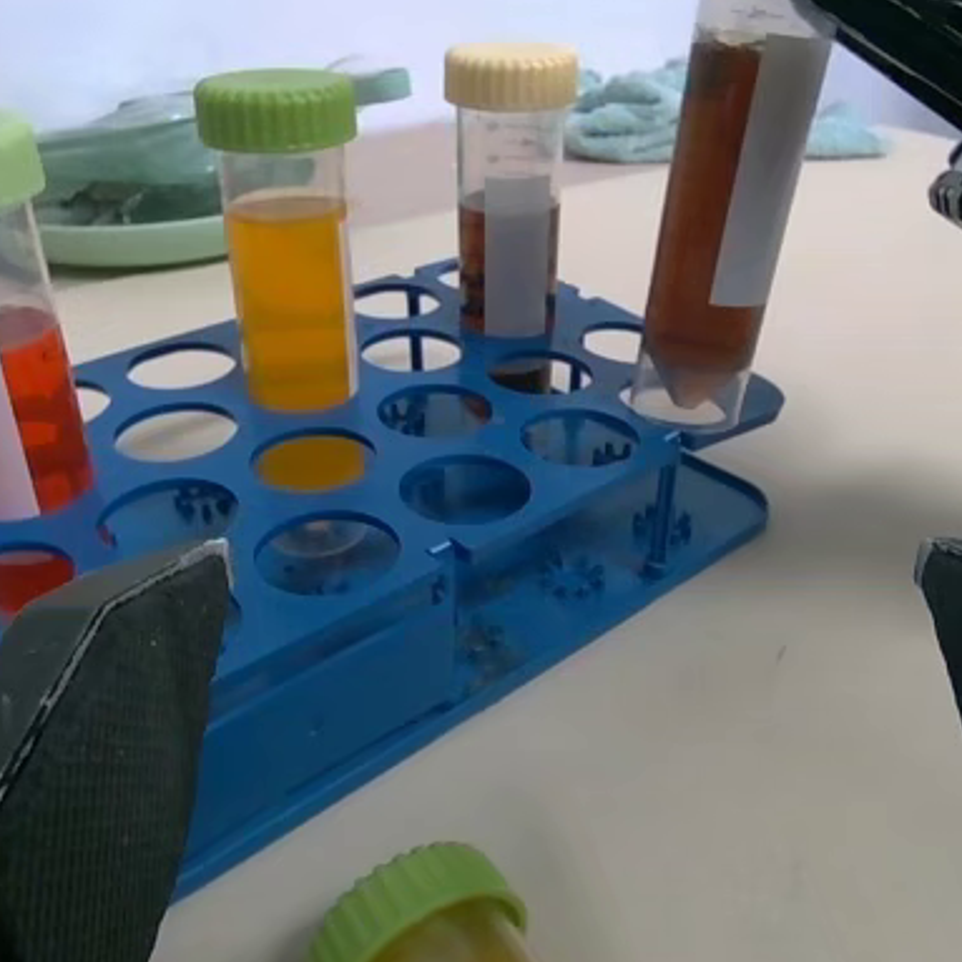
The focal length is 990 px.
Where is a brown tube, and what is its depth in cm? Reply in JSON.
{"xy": [724, 194], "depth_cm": 20.8}
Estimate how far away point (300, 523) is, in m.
0.201
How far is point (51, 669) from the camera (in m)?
0.066
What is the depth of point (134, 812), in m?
0.075
